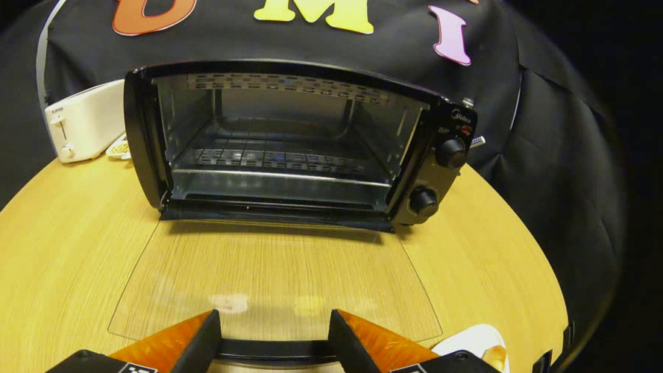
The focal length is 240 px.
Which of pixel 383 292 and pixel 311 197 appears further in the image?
pixel 311 197

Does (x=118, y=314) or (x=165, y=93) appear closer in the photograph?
(x=118, y=314)

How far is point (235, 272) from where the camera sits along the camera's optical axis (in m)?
0.176

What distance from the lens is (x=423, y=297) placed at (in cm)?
19.7

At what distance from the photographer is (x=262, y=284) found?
173 mm

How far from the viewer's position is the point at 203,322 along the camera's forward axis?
0.098 m

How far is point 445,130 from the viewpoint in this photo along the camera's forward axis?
19.5 cm

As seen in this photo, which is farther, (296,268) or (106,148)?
(106,148)

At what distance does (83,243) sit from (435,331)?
36.9 cm

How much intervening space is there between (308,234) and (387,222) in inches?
3.38

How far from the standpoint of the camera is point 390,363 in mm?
74

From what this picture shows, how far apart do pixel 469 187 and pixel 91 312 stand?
612mm

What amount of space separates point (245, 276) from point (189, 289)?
0.050 metres

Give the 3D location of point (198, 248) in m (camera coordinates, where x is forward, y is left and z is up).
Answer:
(0.186, 0.121, -0.063)

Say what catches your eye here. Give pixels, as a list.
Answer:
- white toaster (85, 121)
- black electric oven (291, 146)

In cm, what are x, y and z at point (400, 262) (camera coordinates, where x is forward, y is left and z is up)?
(23.0, -7.5, -8.5)

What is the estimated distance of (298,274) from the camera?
191 millimetres

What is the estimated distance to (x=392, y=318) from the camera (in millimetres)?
171
